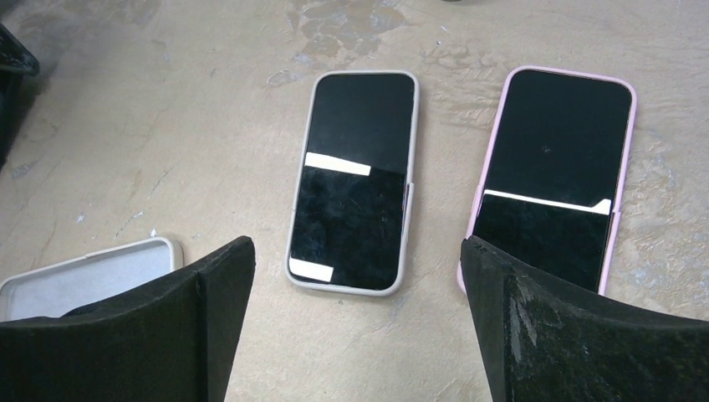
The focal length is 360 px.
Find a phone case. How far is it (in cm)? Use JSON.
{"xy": [321, 286], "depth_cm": 22.0}
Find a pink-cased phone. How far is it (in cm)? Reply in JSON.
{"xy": [525, 67], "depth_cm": 22.9}
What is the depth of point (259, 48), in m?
0.29
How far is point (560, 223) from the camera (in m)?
0.20
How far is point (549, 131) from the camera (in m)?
0.22
